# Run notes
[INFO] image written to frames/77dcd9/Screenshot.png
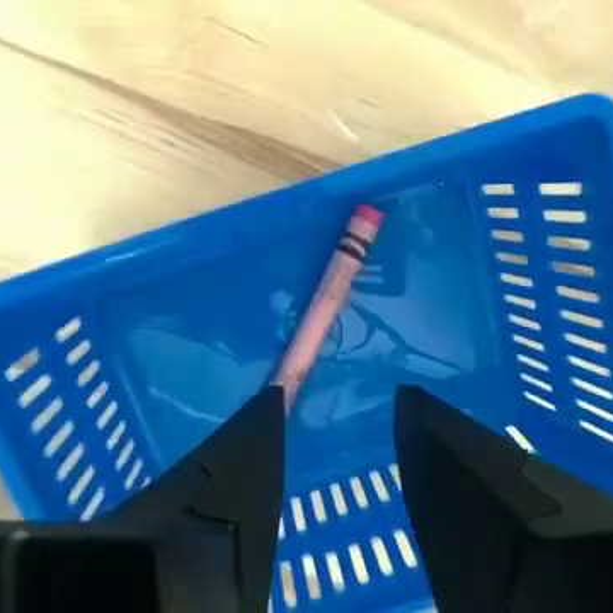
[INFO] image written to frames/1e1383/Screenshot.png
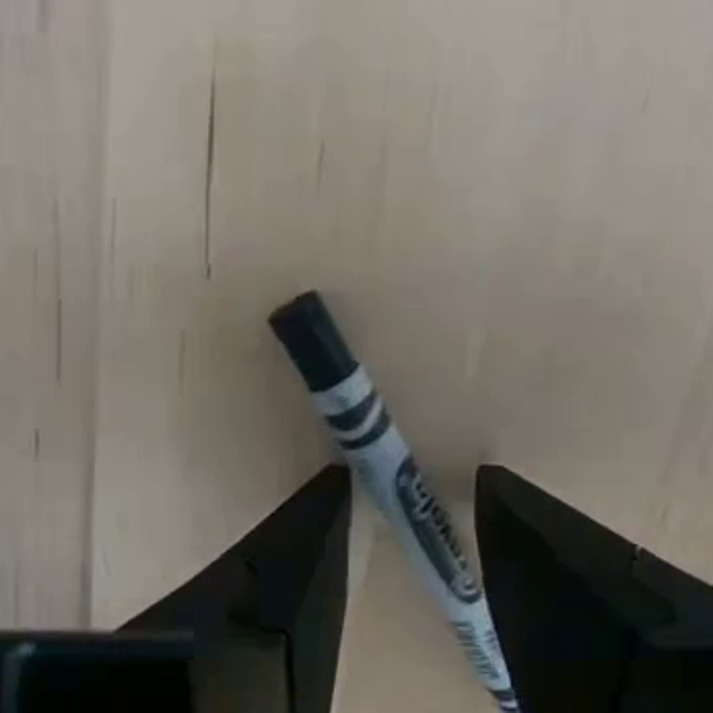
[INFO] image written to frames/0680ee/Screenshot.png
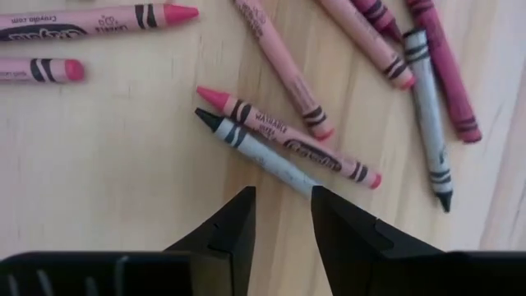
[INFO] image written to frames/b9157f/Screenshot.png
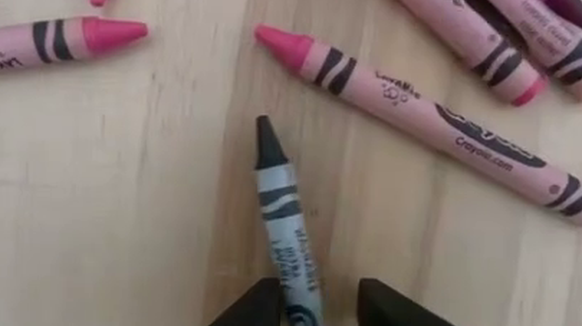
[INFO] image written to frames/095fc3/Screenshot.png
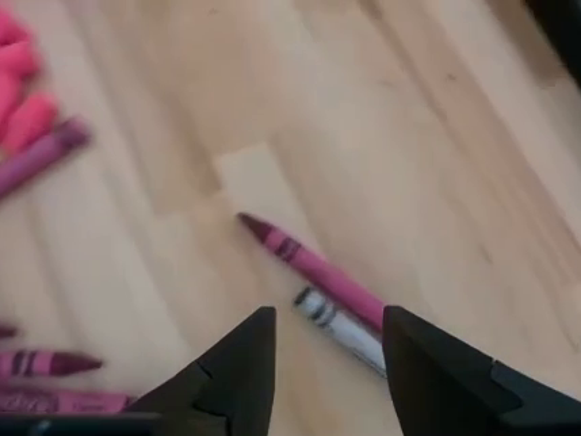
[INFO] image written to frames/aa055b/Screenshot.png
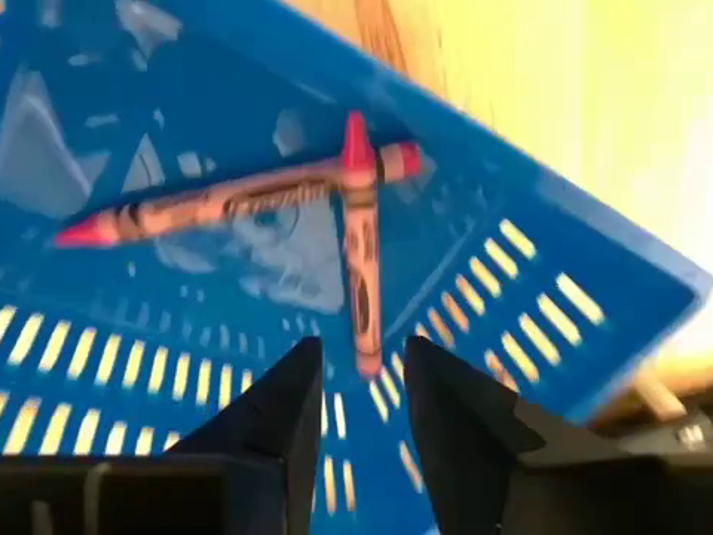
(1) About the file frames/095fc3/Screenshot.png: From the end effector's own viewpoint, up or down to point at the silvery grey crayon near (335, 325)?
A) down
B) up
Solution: A)
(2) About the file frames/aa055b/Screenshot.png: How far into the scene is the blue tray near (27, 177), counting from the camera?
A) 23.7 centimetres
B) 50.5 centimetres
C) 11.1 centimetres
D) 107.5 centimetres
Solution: C)
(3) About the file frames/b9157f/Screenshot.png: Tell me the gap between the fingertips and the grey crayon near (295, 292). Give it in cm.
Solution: 1.3 centimetres
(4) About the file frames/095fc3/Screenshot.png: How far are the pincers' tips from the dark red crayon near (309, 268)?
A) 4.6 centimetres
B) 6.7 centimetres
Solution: A)
